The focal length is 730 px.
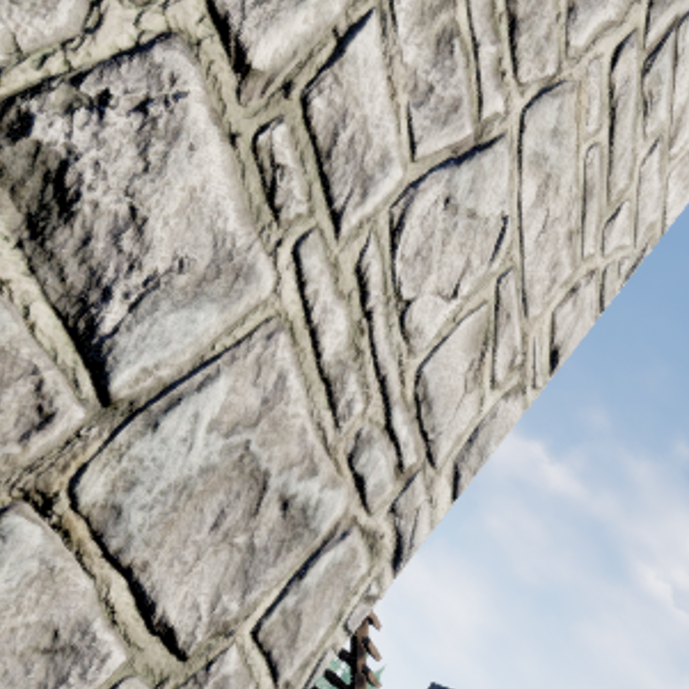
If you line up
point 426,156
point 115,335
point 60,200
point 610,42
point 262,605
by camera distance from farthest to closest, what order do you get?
point 610,42 → point 262,605 → point 426,156 → point 115,335 → point 60,200

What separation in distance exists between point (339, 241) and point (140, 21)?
1.01 metres

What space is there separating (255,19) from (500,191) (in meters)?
1.54

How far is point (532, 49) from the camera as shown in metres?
2.74

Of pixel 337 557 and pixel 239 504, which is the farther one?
pixel 337 557

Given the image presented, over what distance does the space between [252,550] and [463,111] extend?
1725mm

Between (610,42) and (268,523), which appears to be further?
(610,42)

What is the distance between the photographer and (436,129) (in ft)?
8.22

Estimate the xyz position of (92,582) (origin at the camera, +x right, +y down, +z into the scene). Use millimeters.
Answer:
(-683, 621, 2252)

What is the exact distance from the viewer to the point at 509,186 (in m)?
3.05

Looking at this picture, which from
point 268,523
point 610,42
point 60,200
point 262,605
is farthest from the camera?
point 610,42

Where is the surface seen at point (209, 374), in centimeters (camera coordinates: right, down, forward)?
(-38, 6, 222)

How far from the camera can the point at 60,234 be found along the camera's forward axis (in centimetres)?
167

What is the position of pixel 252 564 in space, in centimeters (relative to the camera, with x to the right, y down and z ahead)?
(-31, 73, 280)

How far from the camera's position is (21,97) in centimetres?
147

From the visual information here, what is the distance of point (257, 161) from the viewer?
1983 mm

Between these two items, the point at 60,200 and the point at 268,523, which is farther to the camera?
the point at 268,523

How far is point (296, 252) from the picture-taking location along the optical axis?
2.26 metres

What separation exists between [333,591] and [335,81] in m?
2.17

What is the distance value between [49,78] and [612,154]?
3.07 m

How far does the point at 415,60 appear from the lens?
227 cm

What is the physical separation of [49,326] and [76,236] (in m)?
0.22

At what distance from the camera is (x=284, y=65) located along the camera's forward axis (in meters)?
1.90
